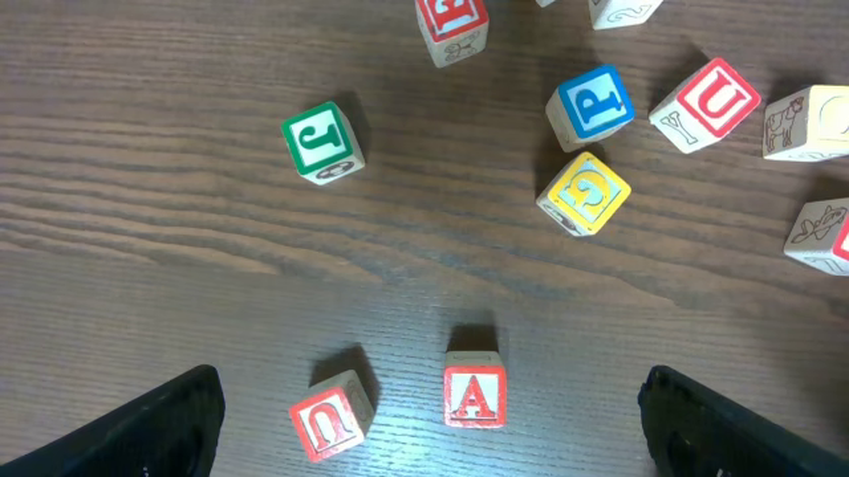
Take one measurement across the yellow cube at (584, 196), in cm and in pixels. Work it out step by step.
True size: about 3.2 cm
Opposite edges: (558, 173), (609, 218)
Size in pixels = sqrt((609 - 558)^2 + (218 - 173)^2) = 68 px
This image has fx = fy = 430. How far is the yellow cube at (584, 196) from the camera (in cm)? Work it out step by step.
Depth = focal length * true size / size in pixels = 430 * 3.2 / 68 = 20.2 cm
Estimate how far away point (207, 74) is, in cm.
25.0
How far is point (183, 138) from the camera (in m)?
0.250
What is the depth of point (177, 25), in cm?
25.2
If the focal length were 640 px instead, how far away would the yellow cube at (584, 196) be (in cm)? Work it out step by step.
Depth = focal length * true size / size in pixels = 640 * 3.2 / 68 = 30.1 cm
